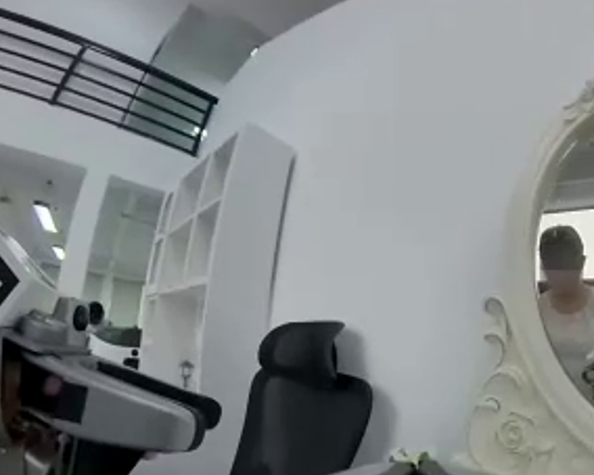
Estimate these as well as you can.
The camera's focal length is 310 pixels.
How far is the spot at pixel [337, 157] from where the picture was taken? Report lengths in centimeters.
118.4 centimeters.
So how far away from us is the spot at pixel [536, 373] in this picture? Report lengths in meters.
0.342 meters or so.
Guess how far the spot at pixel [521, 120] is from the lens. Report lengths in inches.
Roughly 22.6 inches from the viewpoint.
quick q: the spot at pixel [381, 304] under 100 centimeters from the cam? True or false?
true
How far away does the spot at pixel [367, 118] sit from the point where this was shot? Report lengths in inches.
Roughly 43.5 inches from the viewpoint.
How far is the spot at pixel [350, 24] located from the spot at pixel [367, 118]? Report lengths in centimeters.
I get 87.9 centimeters.
